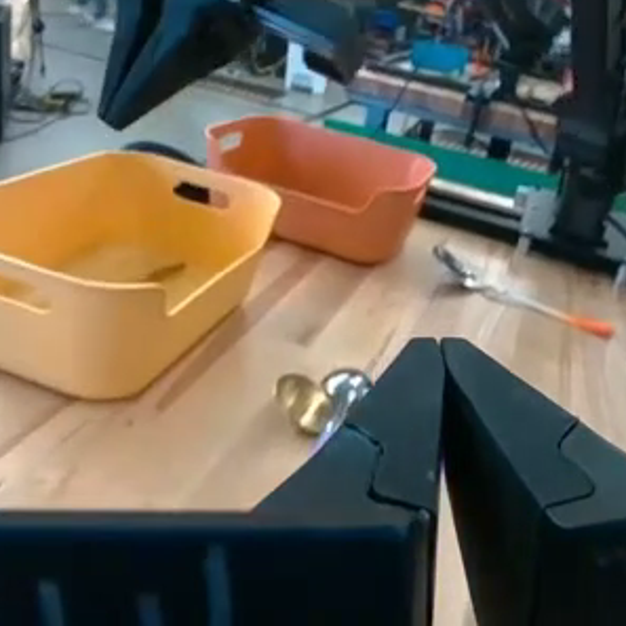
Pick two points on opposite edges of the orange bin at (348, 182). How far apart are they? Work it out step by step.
Physical span ≈ 19.8 cm
Edge pixels: (209, 155), (417, 217)
Span in pixels = √((417 − 209)² + (217 − 155)²) = 217 px
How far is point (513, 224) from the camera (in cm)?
76.5
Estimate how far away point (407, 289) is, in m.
0.590
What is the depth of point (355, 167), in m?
0.710
